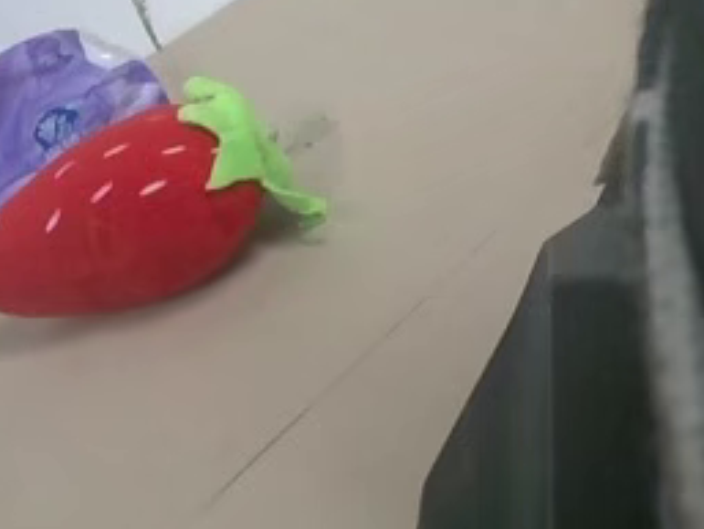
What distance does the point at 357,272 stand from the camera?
0.349 m

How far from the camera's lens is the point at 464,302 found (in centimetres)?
30.8

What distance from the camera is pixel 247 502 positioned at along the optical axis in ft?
0.908

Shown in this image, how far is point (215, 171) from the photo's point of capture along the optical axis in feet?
1.190

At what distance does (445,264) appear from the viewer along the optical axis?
0.329 m

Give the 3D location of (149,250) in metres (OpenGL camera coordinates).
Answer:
(-0.064, 0.005, -0.365)

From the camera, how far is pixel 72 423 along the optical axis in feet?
1.135

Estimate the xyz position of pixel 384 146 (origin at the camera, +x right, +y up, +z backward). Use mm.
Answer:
(14, 46, -422)

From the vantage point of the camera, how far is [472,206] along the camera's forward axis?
35.4cm

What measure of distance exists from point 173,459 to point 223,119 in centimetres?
12.4

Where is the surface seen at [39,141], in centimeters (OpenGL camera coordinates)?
(-13.5, 5.6, -50.6)

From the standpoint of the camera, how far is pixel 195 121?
0.378 metres

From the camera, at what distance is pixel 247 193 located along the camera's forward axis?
368 mm
